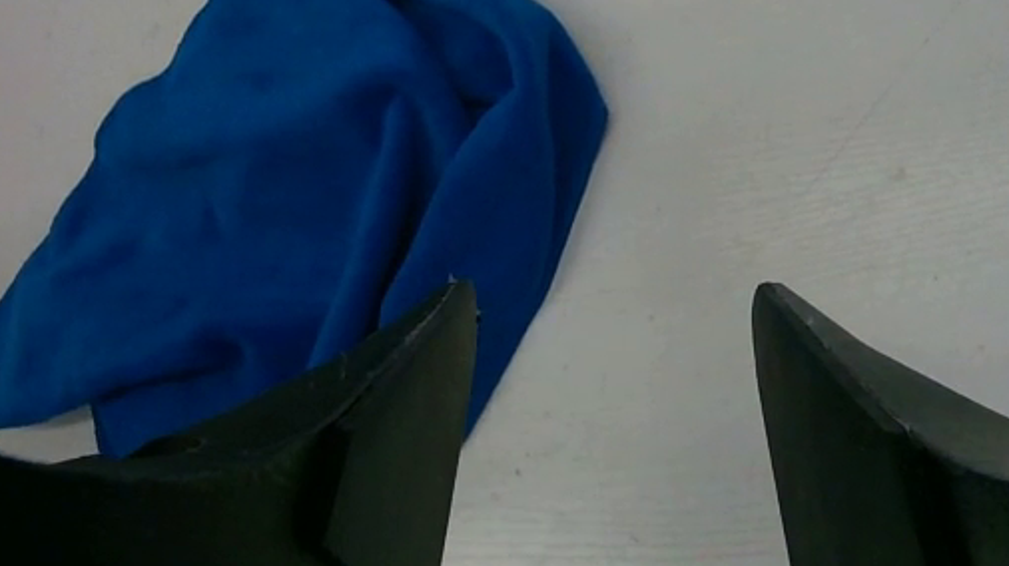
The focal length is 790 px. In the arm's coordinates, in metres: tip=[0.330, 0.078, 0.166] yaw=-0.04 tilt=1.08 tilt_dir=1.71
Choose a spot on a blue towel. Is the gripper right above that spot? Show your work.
Blue towel: pixel (367, 130)
Spot straight below the gripper: (747, 323)
Offset right in the picture: about -0.143 m
Offset up in the picture: about 0.076 m
Picture right, in the arm's axes = (cos(yaw), sin(yaw)) = (cos(-0.04), sin(-0.04)) = (0.999, -0.040)
Picture up, in the arm's axes = (-sin(yaw), cos(yaw)) = (0.040, 0.999)
Move = offset right * picture right + offset up * picture up = -0.143 * (0.999, -0.040) + 0.076 * (0.040, 0.999) = (-0.140, 0.082) m
New position = tip + move = (0.330, 0.078) + (-0.140, 0.082) = (0.190, 0.160) m
Length of the move = sqrt((-0.140)^2 + 0.082^2) = 0.162 m
Lined up (within 0.02 m)? 0.162 >= 0.02, so no
